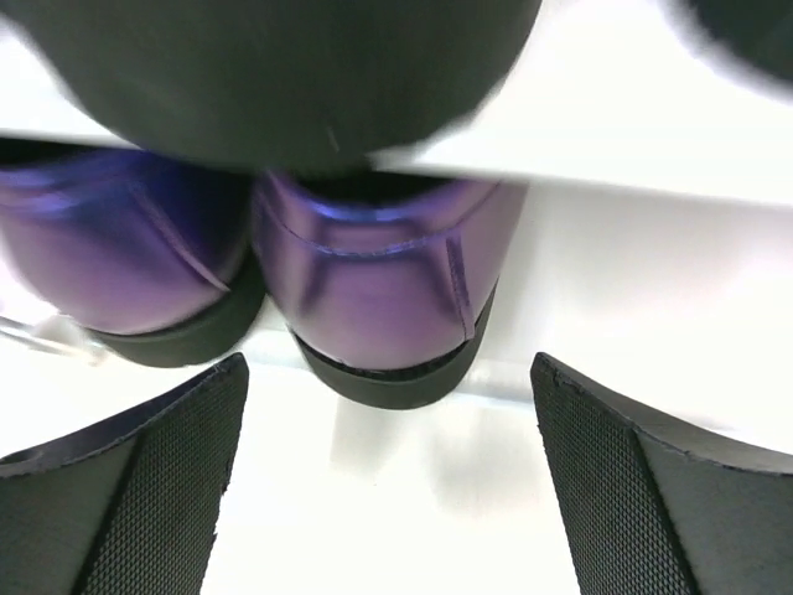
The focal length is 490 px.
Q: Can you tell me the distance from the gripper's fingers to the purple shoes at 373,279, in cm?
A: 3.7 centimeters.
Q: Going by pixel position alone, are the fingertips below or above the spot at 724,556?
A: Above.
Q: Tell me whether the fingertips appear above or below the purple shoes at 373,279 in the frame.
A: Below.
